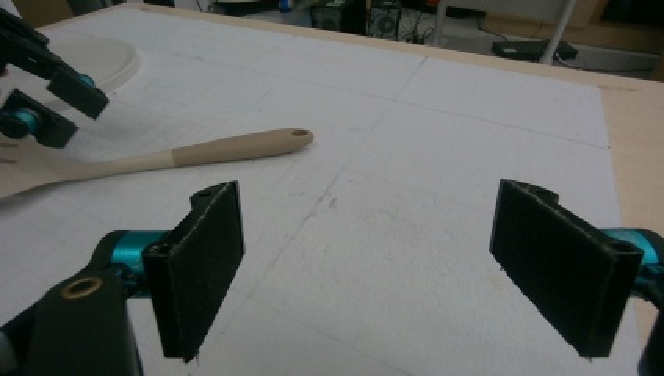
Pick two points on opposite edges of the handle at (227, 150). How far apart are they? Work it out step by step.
Real span: about 11.6 cm
Opposite edges: (173, 159), (312, 136)
Span in the image = sqrt((312 - 173)^2 + (159 - 136)^2) = 141 px
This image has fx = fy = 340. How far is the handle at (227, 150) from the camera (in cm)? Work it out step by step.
Distance = focal length * real span / span in the image = 340 * 11.6 / 141 = 28.0 cm
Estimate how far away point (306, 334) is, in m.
0.179
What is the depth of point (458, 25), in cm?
238.3
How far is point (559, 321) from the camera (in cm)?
7.5
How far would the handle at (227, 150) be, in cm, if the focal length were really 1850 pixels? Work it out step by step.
Distance = focal length * real span / span in the image = 1850 * 11.6 / 141 = 152.2 cm
